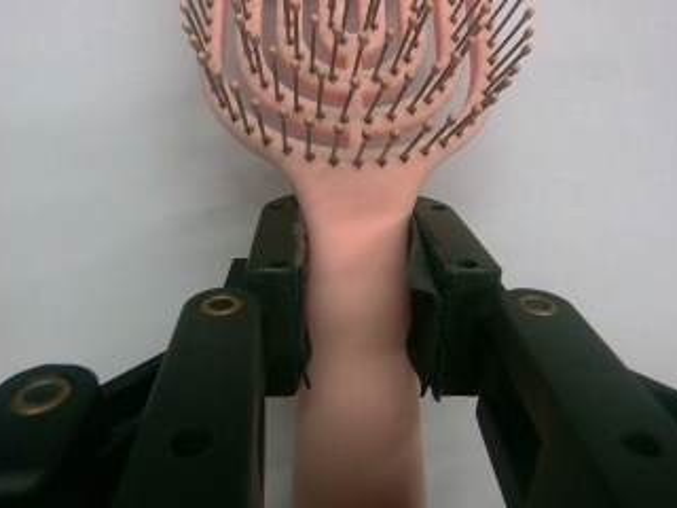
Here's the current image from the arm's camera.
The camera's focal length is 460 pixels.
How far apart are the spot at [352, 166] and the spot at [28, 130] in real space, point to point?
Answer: approximately 3.8 in
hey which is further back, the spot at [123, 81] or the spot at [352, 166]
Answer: the spot at [123, 81]
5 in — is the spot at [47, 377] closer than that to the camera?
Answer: yes
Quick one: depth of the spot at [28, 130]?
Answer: approximately 4.9 in
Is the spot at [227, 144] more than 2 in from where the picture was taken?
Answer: yes
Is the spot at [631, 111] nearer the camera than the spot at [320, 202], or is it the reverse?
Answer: the spot at [320, 202]
